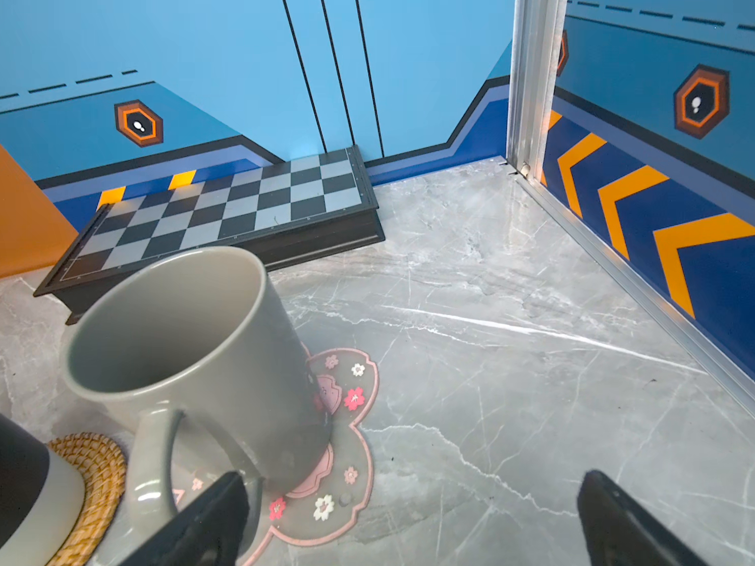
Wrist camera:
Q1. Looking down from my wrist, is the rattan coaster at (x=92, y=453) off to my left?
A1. yes

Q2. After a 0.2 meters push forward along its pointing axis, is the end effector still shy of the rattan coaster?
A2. no

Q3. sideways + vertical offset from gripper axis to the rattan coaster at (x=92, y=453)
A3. 0.211 meters left; 0.106 meters down

